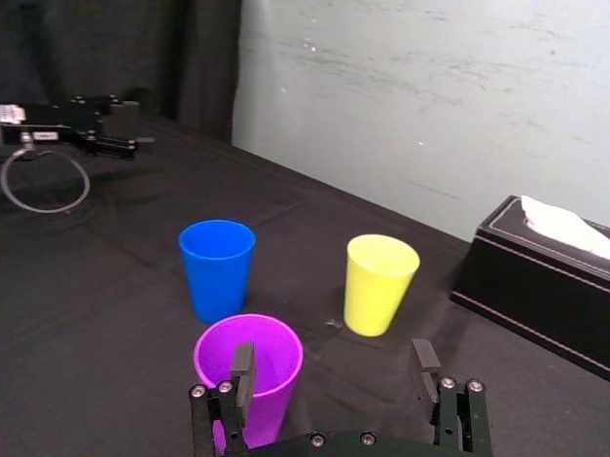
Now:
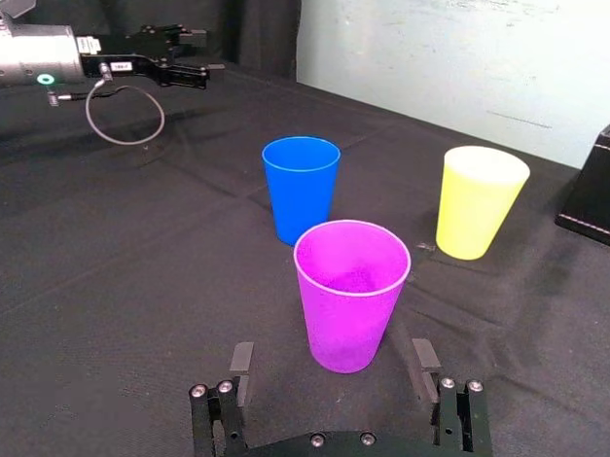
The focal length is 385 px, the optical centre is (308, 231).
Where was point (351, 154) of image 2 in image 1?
[275, 225]
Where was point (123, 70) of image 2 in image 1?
[47, 139]
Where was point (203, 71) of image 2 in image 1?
[132, 144]
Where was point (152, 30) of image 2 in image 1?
[82, 100]
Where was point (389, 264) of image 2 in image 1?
[285, 359]
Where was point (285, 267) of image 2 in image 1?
hidden
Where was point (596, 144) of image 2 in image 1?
[477, 235]
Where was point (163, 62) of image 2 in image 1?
[91, 134]
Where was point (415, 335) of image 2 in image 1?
[315, 417]
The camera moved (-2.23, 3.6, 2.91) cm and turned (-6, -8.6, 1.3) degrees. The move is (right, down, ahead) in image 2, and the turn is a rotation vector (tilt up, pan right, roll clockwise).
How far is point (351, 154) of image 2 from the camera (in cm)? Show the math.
In image 1: (275, 225)
Lens distortion: small
Corrected for the turn = (275, 225) rotated by (6, 8.6, -1.3) degrees = (332, 185)
Shift in y = 185 - 154 = 31 px
Pixels from centre = 185 - 231 = -46 px
Depth = (focal length * move down - pixels from centre * move ahead) / shift = (385 * 3.6 - (-46) * 2.91) / 31 = (1386 - (-133.86)) / 31 = 1519.86 / 31 = 49.0 cm
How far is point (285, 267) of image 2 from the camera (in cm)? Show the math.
In image 1: hidden, so can't triangulate
Estimated depth: about 32.1 cm
